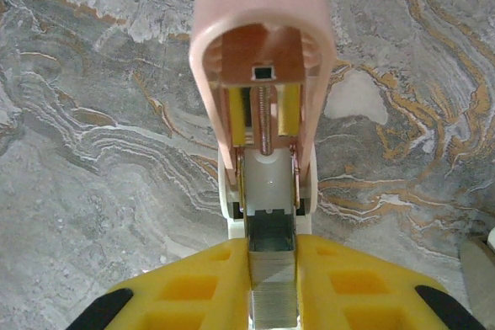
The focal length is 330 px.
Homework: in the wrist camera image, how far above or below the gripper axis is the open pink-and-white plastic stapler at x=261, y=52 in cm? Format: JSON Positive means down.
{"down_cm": -6}
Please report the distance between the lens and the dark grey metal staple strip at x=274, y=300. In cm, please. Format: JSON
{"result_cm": 9}
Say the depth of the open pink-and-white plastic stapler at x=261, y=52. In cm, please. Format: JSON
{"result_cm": 7}
